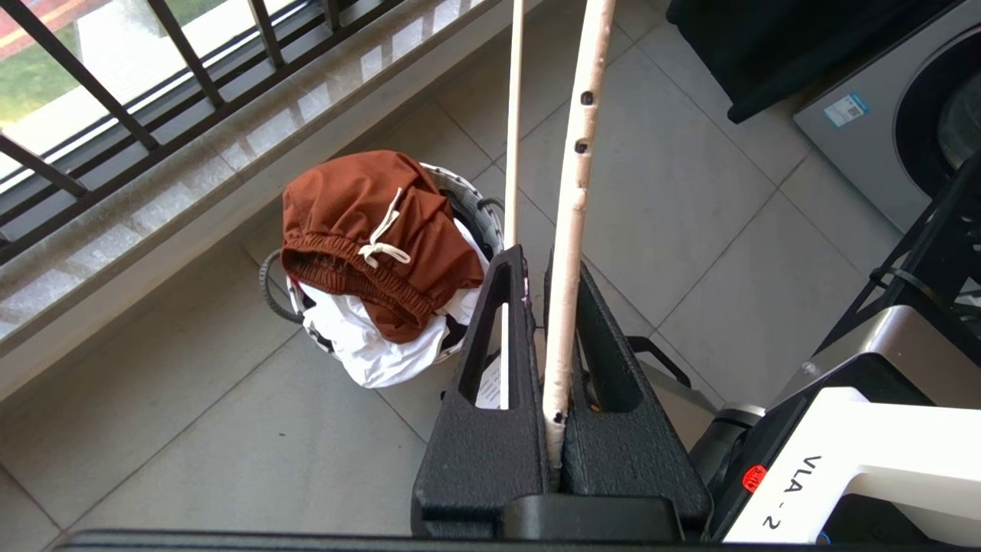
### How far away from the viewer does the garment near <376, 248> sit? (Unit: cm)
about 72.9 centimeters

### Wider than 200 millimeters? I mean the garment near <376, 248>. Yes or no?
yes

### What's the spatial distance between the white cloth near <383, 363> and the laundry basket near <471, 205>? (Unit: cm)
about 32.7 centimeters

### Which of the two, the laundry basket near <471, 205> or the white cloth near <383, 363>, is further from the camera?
the laundry basket

